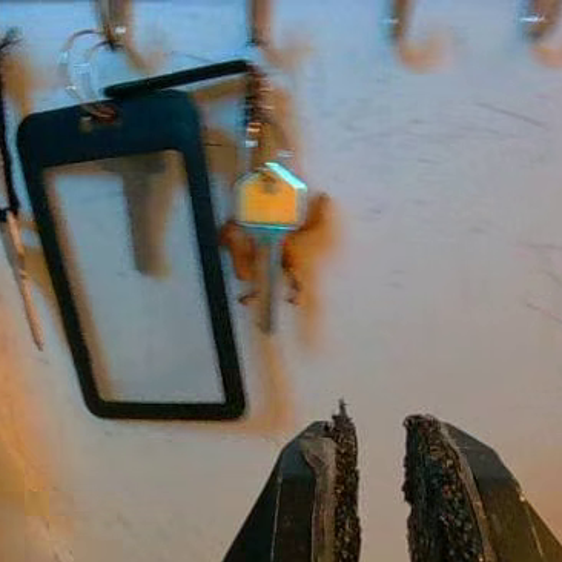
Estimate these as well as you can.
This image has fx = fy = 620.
- the black rectangular badge holder at (160, 122) maximum length: 10.1 centimetres.
- camera range to the black rectangular badge holder at (160, 122): 18.5 centimetres.
